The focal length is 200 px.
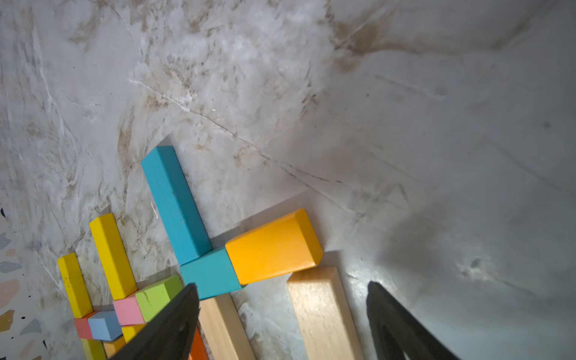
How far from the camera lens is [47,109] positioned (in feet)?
0.932

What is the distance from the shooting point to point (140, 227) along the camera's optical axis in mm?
214

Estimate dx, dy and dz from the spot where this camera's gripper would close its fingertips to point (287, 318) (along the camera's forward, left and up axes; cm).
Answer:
(4.7, -0.2, -4.2)

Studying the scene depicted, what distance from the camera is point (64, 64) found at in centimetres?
24.3

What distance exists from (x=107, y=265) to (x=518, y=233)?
0.339 m

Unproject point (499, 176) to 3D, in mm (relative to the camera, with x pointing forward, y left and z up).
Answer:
(82, -88, 1)

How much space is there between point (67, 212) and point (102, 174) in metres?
0.141

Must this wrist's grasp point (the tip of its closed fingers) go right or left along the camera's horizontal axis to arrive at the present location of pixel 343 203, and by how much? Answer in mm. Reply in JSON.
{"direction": "right", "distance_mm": 33}

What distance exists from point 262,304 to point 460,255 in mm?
127

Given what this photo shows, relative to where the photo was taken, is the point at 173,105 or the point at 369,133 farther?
the point at 173,105

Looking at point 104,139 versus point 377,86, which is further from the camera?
point 104,139

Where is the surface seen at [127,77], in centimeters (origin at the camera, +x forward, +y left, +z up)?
(18.9, 14.7, 8.8)

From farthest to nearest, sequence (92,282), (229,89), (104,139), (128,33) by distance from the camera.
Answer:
(92,282) > (104,139) > (128,33) > (229,89)

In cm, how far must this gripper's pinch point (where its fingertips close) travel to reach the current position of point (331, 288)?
3.0

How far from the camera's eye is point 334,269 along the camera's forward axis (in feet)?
0.384

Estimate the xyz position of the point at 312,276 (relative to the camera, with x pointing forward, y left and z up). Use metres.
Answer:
(0.119, -0.017, -0.053)

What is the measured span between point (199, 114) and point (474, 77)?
0.520 ft

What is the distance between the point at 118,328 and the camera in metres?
0.262

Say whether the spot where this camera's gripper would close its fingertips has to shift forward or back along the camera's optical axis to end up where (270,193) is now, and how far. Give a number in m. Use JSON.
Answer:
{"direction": "forward", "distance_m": 0.039}

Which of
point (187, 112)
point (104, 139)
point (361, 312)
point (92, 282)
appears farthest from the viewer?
point (92, 282)

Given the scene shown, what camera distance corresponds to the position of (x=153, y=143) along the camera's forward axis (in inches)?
7.27

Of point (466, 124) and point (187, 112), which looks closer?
point (466, 124)

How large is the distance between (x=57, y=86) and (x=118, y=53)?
155 mm

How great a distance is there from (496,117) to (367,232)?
7.0 centimetres

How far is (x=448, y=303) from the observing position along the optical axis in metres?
0.096

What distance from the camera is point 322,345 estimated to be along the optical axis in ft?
0.389

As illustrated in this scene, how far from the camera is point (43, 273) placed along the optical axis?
1.323 feet
